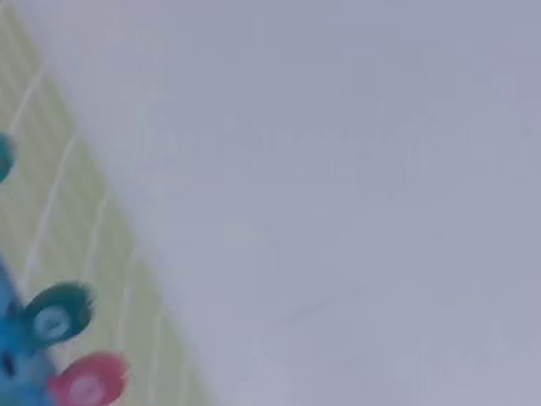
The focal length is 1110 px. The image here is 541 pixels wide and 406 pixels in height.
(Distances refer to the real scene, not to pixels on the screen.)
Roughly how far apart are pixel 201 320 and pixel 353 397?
0.430 ft

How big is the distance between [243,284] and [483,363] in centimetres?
18.7

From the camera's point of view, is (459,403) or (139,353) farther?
(459,403)

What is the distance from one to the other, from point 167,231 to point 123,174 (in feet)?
0.172

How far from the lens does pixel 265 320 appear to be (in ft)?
2.687

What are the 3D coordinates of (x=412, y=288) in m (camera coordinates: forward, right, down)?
(0.801, 0.102, 0.062)

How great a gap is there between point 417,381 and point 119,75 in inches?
12.39

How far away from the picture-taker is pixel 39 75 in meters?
0.719

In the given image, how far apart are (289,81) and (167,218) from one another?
0.439 ft

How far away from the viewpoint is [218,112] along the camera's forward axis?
0.756m

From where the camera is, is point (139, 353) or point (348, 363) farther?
point (348, 363)

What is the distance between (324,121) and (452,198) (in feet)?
0.345

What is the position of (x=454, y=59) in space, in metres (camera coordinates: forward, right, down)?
(0.734, 0.121, -0.095)

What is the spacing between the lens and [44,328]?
19.67 inches

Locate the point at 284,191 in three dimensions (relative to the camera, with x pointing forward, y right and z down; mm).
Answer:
(777, 10, -8)

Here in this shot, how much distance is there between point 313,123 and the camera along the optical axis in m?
0.756

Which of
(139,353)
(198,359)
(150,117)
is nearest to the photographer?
(139,353)

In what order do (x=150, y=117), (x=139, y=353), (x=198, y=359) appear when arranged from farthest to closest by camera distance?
(x=198, y=359) → (x=150, y=117) → (x=139, y=353)

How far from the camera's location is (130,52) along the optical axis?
0.741 m

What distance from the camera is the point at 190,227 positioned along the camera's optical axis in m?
0.791

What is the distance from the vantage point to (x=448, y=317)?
80.7 centimetres

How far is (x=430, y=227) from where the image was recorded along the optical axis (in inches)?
30.74

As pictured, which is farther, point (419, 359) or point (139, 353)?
point (419, 359)
